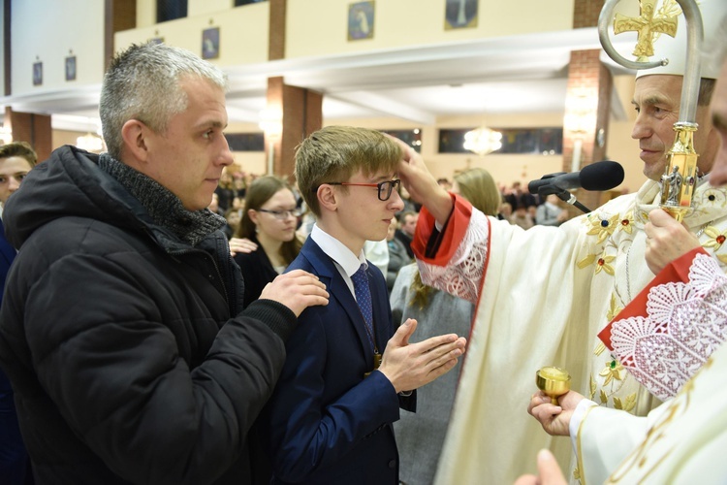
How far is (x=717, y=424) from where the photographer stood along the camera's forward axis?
627mm

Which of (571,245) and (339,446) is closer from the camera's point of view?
(339,446)

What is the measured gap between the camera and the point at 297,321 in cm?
120

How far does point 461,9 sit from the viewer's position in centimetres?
815

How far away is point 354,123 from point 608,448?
18.0 metres

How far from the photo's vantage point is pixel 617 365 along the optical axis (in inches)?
55.4

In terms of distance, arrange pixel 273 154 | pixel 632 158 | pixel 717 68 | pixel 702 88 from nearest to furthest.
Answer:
pixel 717 68
pixel 702 88
pixel 273 154
pixel 632 158

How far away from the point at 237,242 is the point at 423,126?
1499 centimetres

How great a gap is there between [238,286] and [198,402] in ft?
1.54

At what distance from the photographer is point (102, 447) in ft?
2.91

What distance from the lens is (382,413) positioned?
50.3 inches

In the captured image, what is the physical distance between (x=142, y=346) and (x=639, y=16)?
143cm

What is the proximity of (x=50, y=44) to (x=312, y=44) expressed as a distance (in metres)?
9.22

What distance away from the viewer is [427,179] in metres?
1.67

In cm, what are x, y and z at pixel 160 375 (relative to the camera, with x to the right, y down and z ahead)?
(-36, 23, 90)

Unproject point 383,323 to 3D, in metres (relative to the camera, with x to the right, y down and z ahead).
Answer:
(0.06, 0.25, 1.60)

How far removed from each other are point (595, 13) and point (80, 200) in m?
7.92

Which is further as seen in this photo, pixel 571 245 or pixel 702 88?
pixel 571 245

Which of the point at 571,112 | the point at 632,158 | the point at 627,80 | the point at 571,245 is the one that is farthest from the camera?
the point at 632,158

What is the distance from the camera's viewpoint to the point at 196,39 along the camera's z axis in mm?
11250

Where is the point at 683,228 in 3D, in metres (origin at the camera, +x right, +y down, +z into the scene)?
(0.70, -0.03, 1.13)

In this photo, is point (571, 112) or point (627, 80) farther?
point (627, 80)

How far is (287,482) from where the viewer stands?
1.34 metres
